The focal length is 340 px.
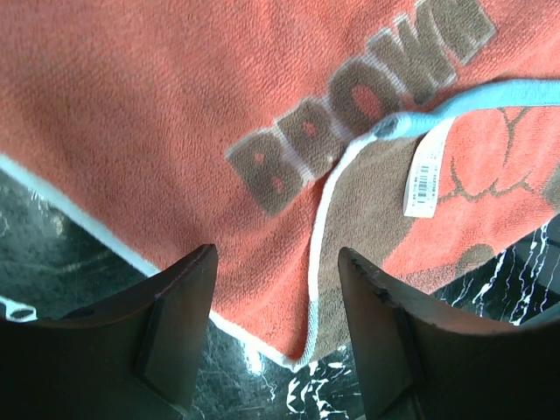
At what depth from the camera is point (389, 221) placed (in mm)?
196

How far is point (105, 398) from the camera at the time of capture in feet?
0.211

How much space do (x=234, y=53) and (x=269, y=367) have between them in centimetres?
17.5

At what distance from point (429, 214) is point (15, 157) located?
0.645 feet

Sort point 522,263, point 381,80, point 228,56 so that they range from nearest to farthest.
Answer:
point 228,56 < point 381,80 < point 522,263

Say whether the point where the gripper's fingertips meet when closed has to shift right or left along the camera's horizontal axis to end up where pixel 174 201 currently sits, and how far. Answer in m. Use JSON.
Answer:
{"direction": "left", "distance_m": 0.043}

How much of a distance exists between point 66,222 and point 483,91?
0.205 m

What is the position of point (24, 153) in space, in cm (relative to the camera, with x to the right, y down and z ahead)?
(-8.7, -2.0, 11.4)

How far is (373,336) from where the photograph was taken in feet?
0.321

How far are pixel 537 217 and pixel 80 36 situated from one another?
0.294 meters

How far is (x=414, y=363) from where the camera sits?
2.67 inches

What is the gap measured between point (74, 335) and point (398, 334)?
6.4cm

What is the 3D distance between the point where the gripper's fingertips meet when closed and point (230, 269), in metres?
0.030

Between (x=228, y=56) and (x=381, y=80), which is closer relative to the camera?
(x=228, y=56)

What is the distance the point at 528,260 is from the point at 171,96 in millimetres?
313

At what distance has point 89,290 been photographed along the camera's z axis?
0.467 ft

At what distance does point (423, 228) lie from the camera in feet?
0.687

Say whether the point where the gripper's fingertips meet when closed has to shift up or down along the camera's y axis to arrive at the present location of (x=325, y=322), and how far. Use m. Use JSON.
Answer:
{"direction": "down", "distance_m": 0.048}

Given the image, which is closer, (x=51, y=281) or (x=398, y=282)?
(x=398, y=282)

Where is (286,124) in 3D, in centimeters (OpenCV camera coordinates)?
(0.2, -3.9, 14.9)

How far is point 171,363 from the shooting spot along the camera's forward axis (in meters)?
0.095

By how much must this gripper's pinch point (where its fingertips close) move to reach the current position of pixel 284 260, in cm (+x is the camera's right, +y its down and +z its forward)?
(0.4, 0.4, 2.3)

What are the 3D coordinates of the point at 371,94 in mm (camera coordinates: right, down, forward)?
(42, -56, 160)

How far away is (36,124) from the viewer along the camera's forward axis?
0.112 m

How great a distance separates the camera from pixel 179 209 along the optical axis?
14.5cm

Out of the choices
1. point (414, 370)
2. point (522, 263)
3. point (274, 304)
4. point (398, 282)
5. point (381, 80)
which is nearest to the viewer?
point (414, 370)
